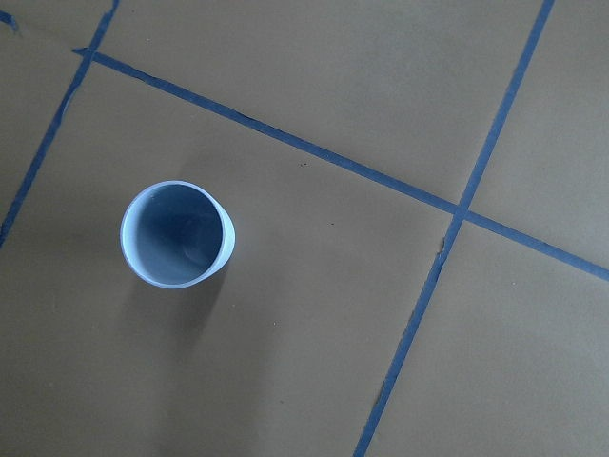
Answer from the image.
For this image, determine the depth of pixel column 137, row 265.

Close to 32.6 centimeters.

For this image, determine the depth of pixel column 421, row 344.

Close to 42.1 centimeters.

For this image, determine the depth of pixel column 286, row 102.

Close to 43.6 centimeters.

For this image, determine the depth of pixel column 341, row 99.

Close to 43.7 centimeters.

For this image, determine the depth of pixel column 345, row 248.

Close to 42.7 centimeters.

For this image, determine the depth of pixel column 165, row 268.

Close to 37.4 centimeters.

